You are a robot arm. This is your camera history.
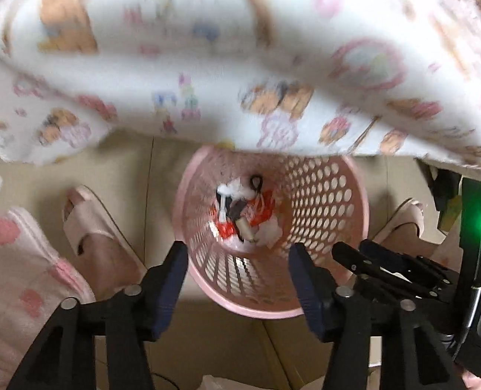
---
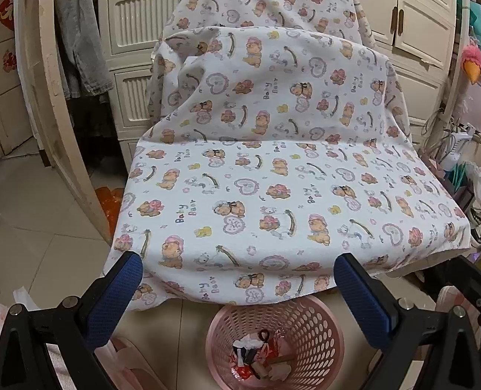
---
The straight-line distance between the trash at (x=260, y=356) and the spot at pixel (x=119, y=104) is 32.1 inches.
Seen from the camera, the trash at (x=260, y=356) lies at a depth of 18.2 inches.
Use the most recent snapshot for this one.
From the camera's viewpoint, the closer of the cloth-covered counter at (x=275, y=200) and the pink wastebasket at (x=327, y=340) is the cloth-covered counter.
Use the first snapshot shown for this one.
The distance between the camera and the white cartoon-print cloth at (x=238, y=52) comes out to 2.6 inches.
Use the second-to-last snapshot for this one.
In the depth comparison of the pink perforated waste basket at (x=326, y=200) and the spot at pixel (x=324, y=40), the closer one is the spot at pixel (x=324, y=40).
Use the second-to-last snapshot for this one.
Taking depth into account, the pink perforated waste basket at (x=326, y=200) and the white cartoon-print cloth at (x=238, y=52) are 12.2 inches apart.
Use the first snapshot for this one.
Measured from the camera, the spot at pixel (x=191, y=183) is 9.7 inches away.
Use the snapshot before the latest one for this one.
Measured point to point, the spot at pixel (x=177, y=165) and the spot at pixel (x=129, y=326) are 16.3 inches apart.
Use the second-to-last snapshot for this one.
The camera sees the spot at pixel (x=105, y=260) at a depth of 12.5 inches.
